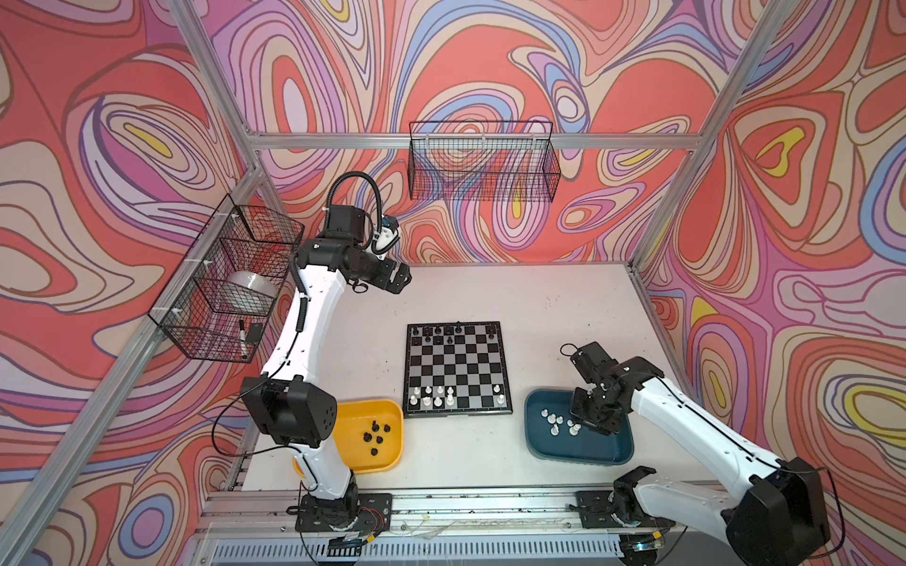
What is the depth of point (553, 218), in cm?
115.3
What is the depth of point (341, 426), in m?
0.87
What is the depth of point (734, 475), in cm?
43.2
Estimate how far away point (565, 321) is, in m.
1.08
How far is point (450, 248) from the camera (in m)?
1.23
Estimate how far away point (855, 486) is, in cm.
58.6
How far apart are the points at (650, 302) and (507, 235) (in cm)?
55.4
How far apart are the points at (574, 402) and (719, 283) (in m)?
0.52
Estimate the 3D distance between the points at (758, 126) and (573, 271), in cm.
62.6
